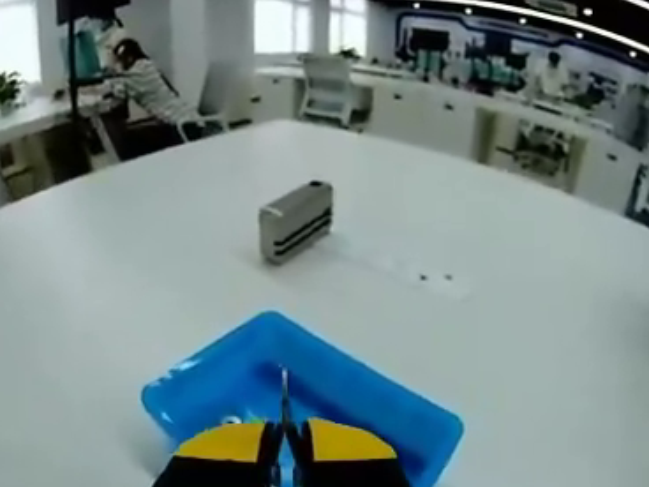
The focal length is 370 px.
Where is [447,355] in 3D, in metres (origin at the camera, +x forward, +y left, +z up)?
(0.316, -0.113, -0.100)

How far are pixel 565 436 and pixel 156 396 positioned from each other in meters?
0.313

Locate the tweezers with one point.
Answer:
(284, 401)

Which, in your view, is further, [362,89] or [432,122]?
[362,89]

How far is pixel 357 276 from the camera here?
415mm

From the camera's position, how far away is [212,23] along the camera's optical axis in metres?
3.458

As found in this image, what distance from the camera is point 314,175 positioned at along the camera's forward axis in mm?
695

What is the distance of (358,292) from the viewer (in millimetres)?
391

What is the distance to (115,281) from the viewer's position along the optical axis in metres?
0.369

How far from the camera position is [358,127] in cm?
289.3

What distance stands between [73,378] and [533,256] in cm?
57.0

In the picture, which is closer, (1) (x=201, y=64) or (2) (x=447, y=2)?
(1) (x=201, y=64)

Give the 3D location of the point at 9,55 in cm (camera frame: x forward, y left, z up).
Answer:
(255.0, 331.1, 206.3)

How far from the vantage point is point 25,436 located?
186 millimetres

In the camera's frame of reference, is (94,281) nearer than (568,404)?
No

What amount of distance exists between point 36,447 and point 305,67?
3.068 meters

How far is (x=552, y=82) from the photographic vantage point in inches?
153.79

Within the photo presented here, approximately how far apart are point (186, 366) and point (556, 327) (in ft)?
1.220
